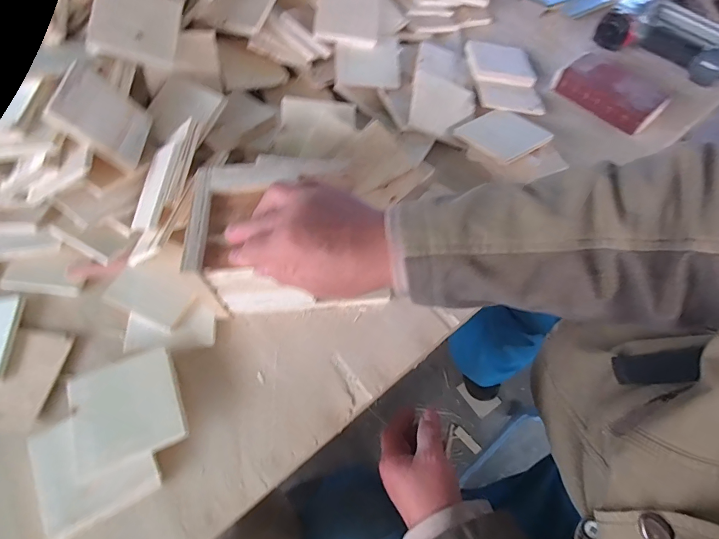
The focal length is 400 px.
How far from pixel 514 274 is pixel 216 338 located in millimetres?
311

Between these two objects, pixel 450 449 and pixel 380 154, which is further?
pixel 450 449

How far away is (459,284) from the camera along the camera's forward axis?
301mm

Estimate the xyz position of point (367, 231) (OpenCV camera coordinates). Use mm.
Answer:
(7, -29, 304)

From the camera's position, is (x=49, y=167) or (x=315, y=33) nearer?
(x=49, y=167)

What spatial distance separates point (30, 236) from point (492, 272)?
52.5cm

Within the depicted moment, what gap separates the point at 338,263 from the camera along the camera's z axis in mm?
298

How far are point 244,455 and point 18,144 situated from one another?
403mm

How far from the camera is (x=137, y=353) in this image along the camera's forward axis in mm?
405

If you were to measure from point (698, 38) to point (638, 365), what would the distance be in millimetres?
582

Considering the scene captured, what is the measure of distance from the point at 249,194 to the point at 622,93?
553 mm

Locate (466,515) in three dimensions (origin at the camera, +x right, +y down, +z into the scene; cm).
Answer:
(10.3, 23.6, 38.0)

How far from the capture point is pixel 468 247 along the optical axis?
11.27 inches

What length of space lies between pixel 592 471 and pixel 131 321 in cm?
49.3

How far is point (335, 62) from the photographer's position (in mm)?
584

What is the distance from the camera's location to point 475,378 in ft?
3.06

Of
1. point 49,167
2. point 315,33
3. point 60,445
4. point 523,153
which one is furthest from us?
point 315,33

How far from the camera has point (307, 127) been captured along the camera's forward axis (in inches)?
19.18

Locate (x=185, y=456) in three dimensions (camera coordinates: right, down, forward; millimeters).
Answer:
(-165, 177, 374)

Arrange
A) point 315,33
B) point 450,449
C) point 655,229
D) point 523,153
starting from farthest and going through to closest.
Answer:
point 450,449, point 315,33, point 523,153, point 655,229

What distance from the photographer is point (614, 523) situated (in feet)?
0.85

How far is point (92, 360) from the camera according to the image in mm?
417

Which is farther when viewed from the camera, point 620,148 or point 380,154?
point 620,148
